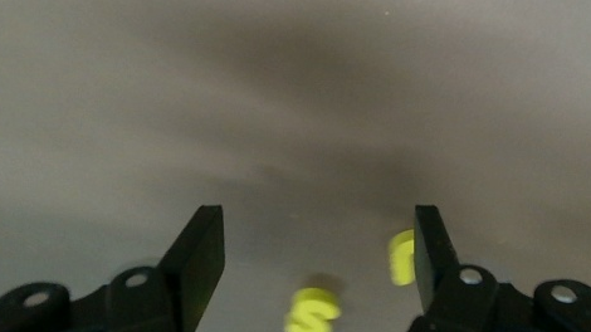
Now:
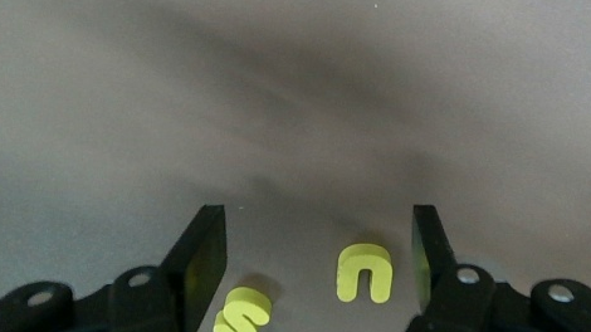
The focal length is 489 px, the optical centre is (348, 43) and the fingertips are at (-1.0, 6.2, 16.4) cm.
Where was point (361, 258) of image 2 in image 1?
[409, 243]
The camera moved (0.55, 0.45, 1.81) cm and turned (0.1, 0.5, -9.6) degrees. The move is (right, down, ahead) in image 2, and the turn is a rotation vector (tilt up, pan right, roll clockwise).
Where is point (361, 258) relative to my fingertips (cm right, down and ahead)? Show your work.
In image 1: (409, 243)
Lens distortion: small, but the parallax is too slight for a reliable depth
Depth by eye ≈ 20.4 cm
Right of the camera = (x − centre x) × depth / focal length = (361 − 348) × 20.4 / 489 = 0.5 cm
Down from the camera = (y − centre y) × depth / focal length = (258 − 43) × 20.4 / 489 = 9.0 cm
From the fingertips = (right, down, depth) − fingertips = (0.5, 9.0, 20.4) − (-1.0, 6.2, 16.4) = (1.5, 2.8, 4.0) cm
Between the fingers? no
